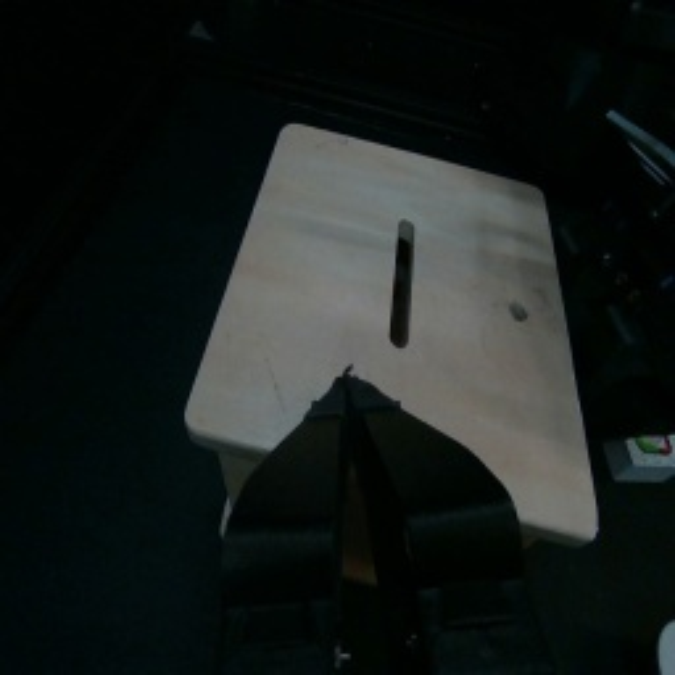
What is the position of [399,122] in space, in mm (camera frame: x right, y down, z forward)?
(78, -210, 529)

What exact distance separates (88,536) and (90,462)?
3.7 cm

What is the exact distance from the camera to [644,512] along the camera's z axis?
0.989ft

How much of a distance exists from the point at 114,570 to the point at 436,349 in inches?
8.46

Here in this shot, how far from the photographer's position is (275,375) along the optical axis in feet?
0.467

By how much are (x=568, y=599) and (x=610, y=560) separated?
42 millimetres

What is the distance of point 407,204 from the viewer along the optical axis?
0.622 ft

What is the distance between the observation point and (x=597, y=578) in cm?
27.6

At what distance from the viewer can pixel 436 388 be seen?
147 millimetres

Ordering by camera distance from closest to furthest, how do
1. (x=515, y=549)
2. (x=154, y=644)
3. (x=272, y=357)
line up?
(x=515, y=549) → (x=272, y=357) → (x=154, y=644)

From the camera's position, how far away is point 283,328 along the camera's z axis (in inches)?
5.96

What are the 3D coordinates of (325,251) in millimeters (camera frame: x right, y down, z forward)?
(-5, -27, 170)

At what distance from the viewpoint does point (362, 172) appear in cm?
19.6

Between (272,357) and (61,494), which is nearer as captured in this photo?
(272,357)

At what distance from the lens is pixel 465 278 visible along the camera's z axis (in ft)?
0.569

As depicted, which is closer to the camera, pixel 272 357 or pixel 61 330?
pixel 272 357

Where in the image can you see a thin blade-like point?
[349, 373]

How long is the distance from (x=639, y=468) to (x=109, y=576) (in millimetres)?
368
